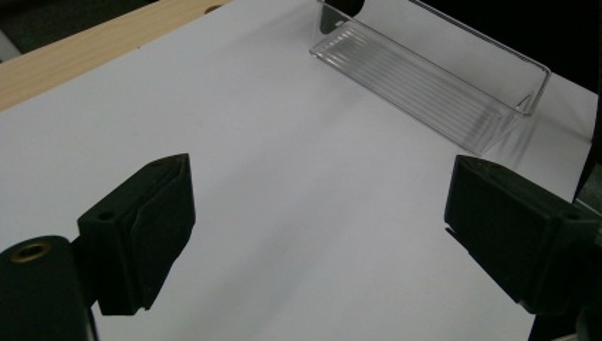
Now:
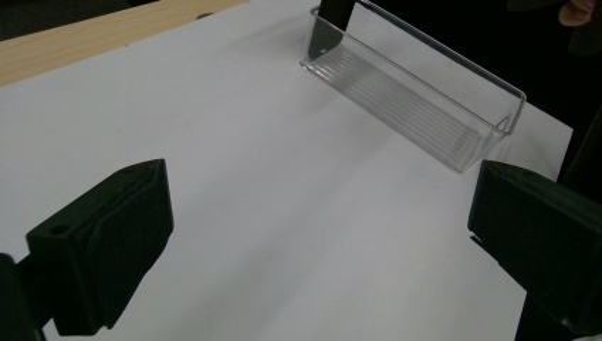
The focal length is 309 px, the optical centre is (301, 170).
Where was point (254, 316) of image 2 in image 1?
[271, 307]
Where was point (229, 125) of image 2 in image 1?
[241, 121]
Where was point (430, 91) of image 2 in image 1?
[444, 74]
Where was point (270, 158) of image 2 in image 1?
[282, 152]
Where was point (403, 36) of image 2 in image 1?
[416, 15]
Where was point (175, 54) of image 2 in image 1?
[186, 52]
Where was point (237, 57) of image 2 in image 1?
[247, 50]
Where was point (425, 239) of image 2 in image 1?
[441, 227]
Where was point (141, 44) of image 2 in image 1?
[153, 45]
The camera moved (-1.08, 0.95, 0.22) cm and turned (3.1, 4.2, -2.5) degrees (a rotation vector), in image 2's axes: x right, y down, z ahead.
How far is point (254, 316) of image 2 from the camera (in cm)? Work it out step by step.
Same point in image 1: (271, 307)
Lens distortion: small
With the camera's turn undone = (271, 307) rotated by (-3.1, -4.2, 2.5) degrees = (240, 327)
Shift in x = 240 - 254 = -14 px
Pixels from centre = 240 - 301 = -61 px
Depth = (focal length * move right - pixels from centre * move ahead) / shift = (309 * (-1.08) - (-61) * 0.22) / (-14) = (-333.72 - (-13.42)) / (-14) = -320.3 / (-14) = 22.9 cm
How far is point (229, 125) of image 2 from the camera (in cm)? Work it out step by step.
Same point in image 1: (241, 121)
Lens distortion: small
With the camera's turn undone = (241, 121) rotated by (-3.1, -4.2, 2.5) degrees = (220, 134)
Shift in x = 220 - 229 = -9 px, too small to triangulate
Depth by eye ≈ 32.8 cm
